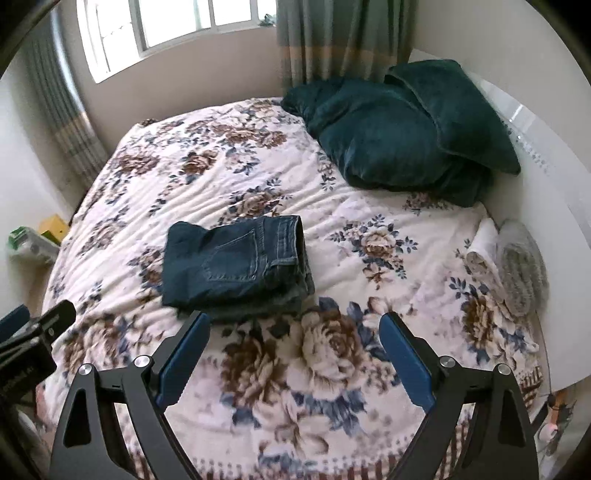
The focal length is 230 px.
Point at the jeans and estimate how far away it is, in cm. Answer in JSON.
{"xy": [233, 262], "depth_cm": 42.3}
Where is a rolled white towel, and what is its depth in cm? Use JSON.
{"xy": [484, 255], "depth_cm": 45.7}
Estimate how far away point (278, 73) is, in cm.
118.0
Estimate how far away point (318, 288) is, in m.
0.502
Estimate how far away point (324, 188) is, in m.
0.680
